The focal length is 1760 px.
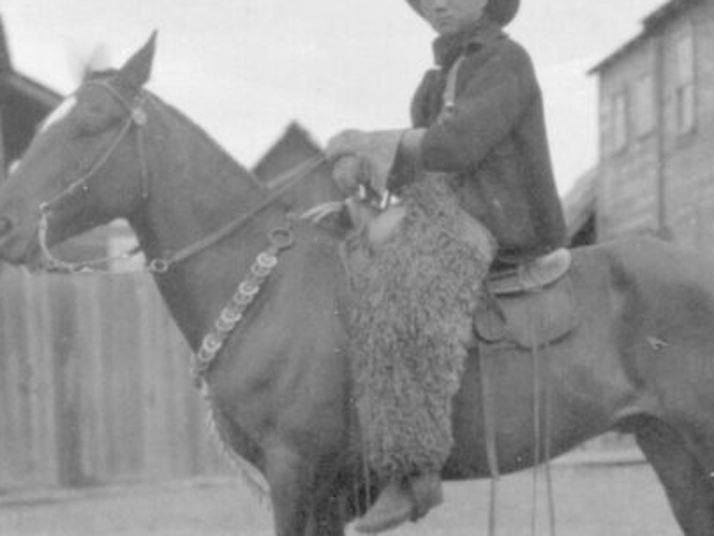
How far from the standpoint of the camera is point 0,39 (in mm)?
21076

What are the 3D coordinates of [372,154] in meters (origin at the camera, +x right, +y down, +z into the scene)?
(0.05, -0.39, 5.98)

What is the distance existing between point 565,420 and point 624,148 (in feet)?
80.4

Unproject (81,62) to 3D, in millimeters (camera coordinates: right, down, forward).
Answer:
(-937, -700, 6066)

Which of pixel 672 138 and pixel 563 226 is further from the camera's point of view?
pixel 672 138

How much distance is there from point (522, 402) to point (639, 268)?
65 cm

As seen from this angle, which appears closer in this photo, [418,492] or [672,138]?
[418,492]

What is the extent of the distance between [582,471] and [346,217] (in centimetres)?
1242

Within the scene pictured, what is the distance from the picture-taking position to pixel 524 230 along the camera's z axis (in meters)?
6.10

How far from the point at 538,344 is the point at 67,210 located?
165 cm

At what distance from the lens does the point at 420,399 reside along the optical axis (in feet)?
18.7

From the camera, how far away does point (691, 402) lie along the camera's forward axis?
6.06m

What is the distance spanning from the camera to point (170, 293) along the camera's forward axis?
6.07m

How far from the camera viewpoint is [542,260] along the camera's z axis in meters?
6.15

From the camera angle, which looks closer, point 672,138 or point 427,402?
point 427,402

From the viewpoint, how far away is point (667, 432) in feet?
21.1

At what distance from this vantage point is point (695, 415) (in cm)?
605

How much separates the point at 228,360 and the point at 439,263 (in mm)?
770

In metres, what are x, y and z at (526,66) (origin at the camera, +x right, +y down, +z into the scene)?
(0.58, -0.70, 6.05)

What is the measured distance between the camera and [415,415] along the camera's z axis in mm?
5687

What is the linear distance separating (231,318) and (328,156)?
2.15 ft
